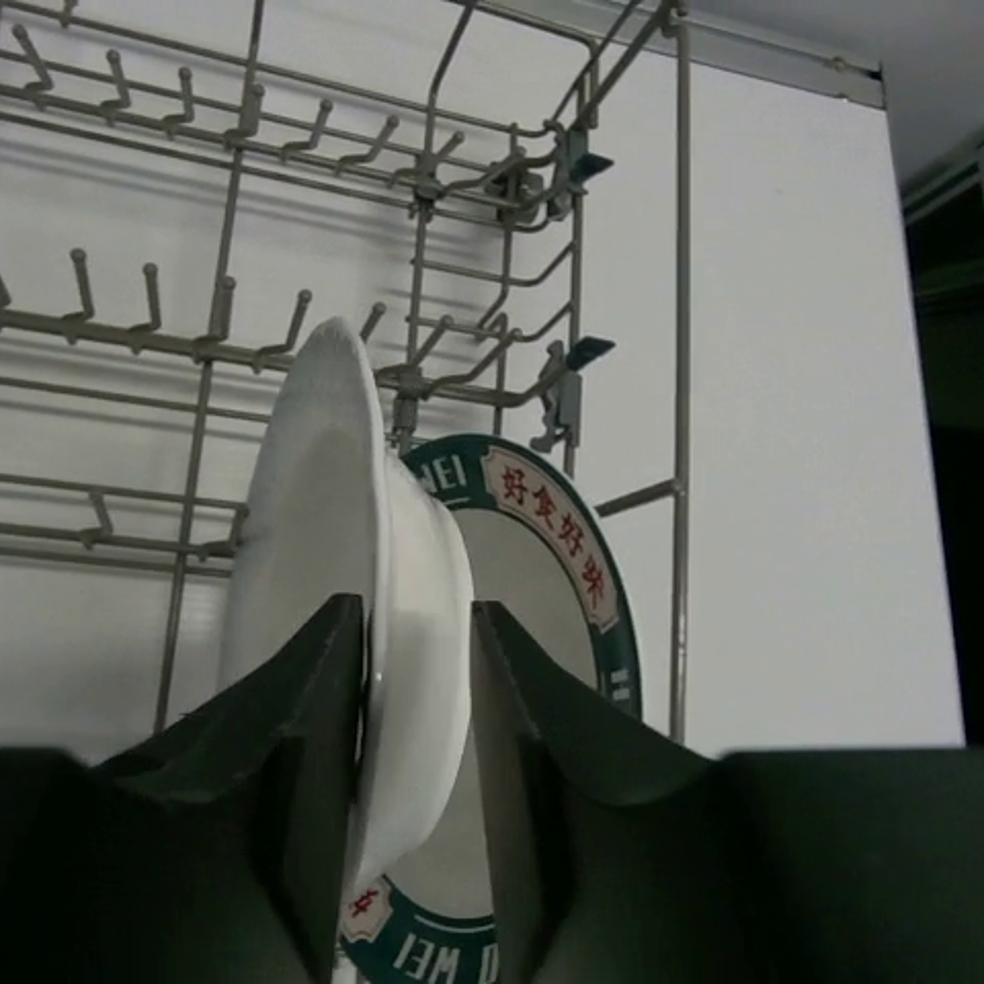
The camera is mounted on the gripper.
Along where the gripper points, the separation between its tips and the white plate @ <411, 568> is 1.2 centimeters.
